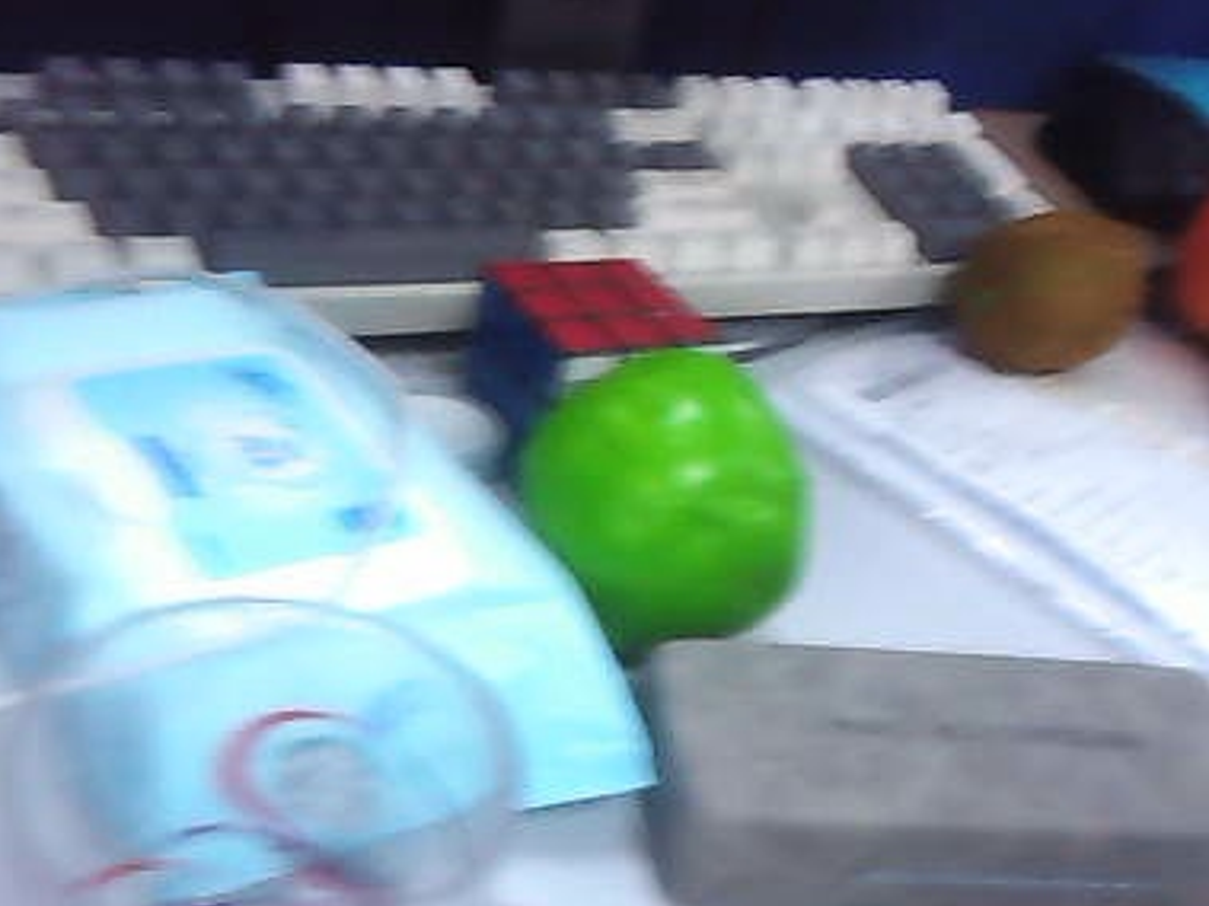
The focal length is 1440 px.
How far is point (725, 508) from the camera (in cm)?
35.4
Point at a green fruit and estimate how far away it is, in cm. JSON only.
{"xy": [665, 492], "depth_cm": 35.5}
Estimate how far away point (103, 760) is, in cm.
24.4
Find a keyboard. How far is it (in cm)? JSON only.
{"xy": [352, 183], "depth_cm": 51.1}
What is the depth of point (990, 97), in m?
0.743
